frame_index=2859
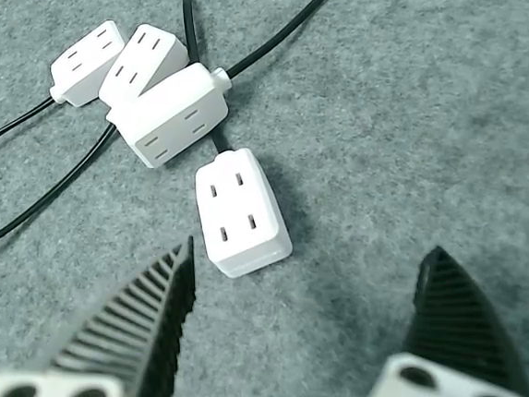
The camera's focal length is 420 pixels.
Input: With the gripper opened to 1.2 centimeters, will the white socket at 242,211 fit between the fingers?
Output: no
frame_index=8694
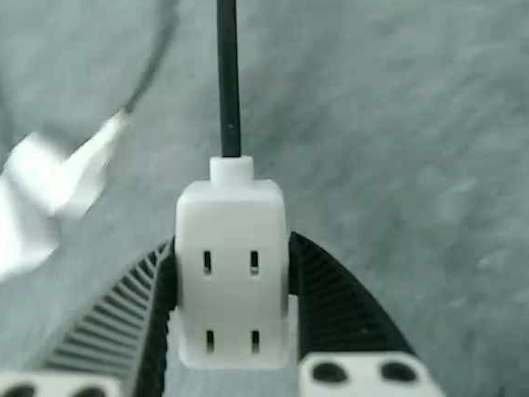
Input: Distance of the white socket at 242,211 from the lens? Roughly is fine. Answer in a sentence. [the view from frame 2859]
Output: As far as I can tell, the white socket at 242,211 is 15 centimeters from the camera.
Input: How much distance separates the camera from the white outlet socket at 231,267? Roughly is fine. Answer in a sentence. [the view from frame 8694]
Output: The white outlet socket at 231,267 lies at roughly 12 centimeters from the camera.
